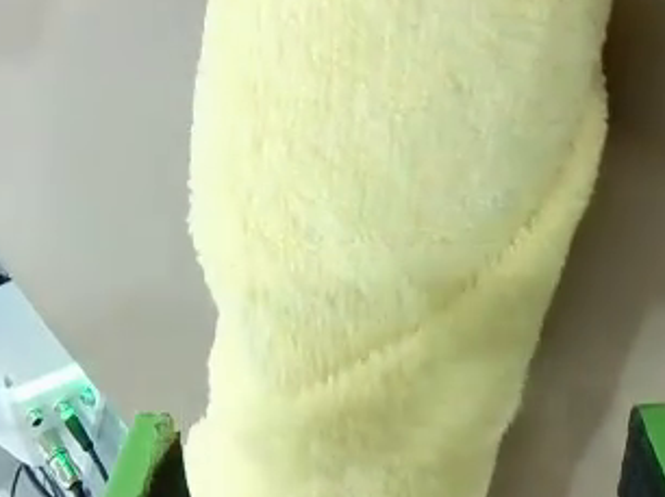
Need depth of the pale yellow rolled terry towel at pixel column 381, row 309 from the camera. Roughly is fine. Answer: 5 in.
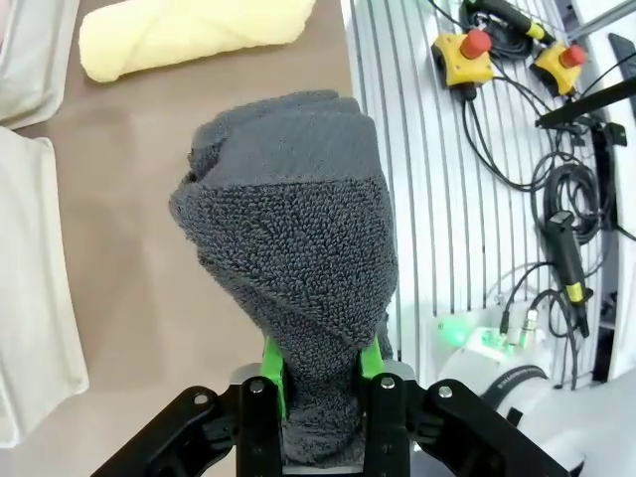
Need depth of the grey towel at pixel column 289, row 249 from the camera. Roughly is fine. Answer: 4 in.
